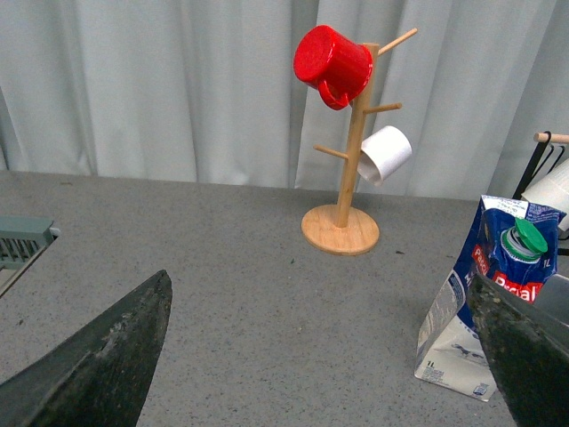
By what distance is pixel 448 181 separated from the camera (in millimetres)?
703

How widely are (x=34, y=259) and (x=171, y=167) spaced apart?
0.283m

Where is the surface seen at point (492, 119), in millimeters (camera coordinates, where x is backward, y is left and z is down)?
(-627, -372, -177)

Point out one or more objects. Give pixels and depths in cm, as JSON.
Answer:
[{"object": "milk", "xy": [474, 252], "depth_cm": 33.3}]

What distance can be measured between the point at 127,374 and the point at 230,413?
308 mm

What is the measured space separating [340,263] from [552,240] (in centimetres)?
29.5

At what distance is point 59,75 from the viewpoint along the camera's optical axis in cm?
62.4

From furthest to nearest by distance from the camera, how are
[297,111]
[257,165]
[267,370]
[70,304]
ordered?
[257,165], [297,111], [70,304], [267,370]

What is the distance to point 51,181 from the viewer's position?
0.691 metres

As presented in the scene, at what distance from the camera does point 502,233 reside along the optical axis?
287mm

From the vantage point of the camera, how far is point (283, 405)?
0.352 meters

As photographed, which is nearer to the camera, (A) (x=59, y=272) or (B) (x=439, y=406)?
(B) (x=439, y=406)

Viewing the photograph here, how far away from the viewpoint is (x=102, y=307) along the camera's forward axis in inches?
17.38

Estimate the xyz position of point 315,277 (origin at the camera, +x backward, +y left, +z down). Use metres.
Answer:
(-0.509, -0.045, 0.083)

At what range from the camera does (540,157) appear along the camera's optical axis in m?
0.553

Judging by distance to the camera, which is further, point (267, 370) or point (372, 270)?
point (372, 270)

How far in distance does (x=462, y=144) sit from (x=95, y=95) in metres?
0.675

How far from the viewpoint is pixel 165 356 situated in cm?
38.9
